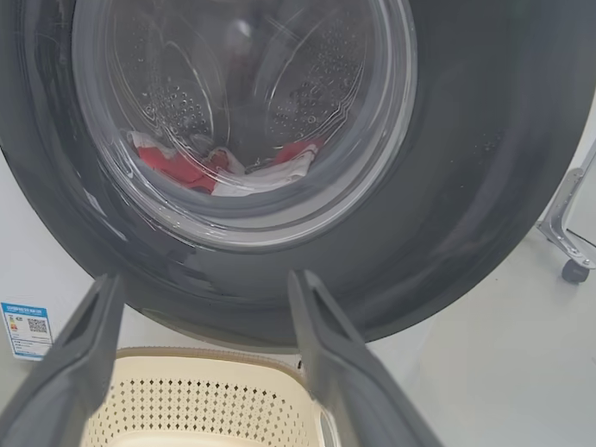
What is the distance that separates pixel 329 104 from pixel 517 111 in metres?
0.189

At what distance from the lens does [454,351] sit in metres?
0.812

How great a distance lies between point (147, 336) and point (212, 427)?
0.147 m

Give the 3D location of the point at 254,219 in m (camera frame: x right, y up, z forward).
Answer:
(-0.043, 0.004, 0.421)

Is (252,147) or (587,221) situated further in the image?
(587,221)

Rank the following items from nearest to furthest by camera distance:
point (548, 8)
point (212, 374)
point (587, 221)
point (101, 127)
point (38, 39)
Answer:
point (548, 8) → point (38, 39) → point (101, 127) → point (212, 374) → point (587, 221)

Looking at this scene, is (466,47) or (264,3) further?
(264,3)

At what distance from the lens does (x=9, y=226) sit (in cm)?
42.9

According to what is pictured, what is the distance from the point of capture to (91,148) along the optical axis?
390 mm

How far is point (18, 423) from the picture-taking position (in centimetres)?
6.1

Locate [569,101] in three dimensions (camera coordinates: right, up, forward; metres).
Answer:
(0.145, 0.066, 0.266)

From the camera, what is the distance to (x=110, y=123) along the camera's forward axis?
40.2 cm

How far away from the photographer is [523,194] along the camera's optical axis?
291 mm

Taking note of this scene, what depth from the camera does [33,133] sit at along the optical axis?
1.165ft

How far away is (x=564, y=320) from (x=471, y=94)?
0.851 metres

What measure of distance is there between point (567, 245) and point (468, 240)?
99.0 cm

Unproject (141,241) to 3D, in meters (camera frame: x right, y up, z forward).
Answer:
(-0.157, -0.018, 0.406)

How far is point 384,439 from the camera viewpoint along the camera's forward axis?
0.068 metres

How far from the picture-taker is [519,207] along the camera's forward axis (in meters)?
0.294

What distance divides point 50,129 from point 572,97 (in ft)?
1.278

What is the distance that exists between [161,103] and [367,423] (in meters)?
0.429

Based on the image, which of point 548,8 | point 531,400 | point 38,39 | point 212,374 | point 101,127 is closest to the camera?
point 548,8
